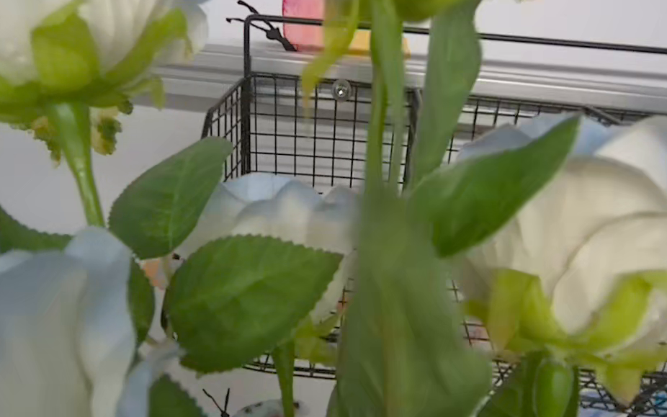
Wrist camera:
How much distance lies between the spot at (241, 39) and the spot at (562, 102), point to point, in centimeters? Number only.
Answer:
21.4
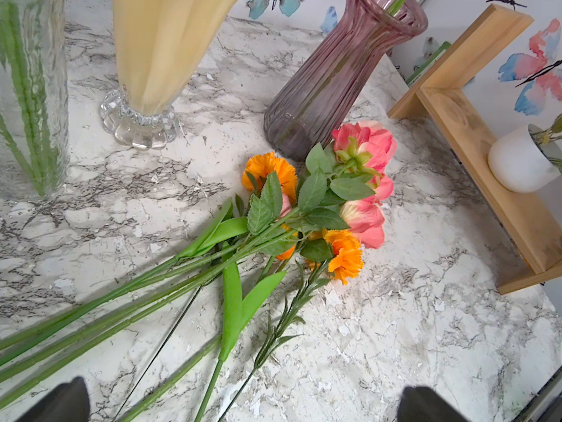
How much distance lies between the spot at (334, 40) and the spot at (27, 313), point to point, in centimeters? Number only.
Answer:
40.4
